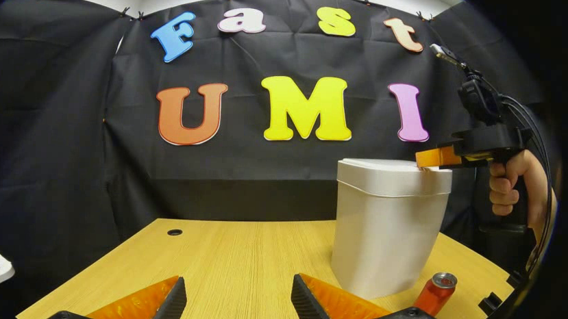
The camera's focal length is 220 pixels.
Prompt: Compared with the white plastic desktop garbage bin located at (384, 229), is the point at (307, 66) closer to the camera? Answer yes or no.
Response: no

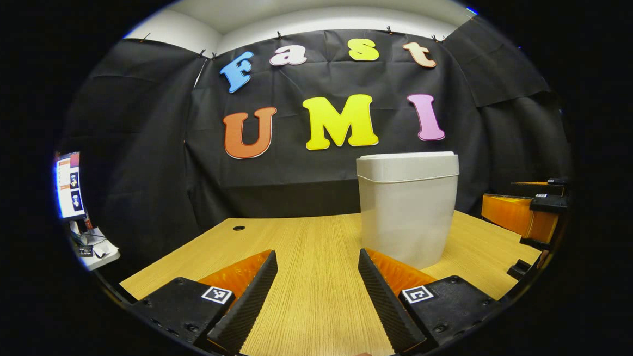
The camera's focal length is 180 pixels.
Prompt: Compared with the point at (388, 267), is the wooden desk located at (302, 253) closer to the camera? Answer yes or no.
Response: no

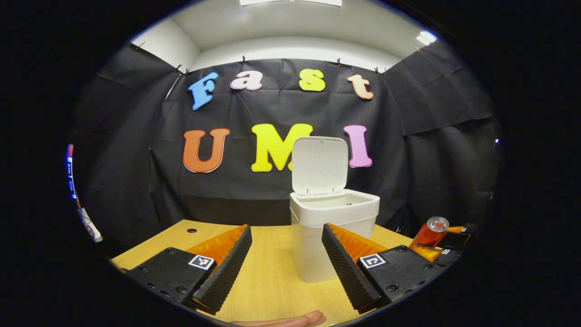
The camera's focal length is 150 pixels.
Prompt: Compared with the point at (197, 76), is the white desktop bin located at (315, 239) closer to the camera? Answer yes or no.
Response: yes

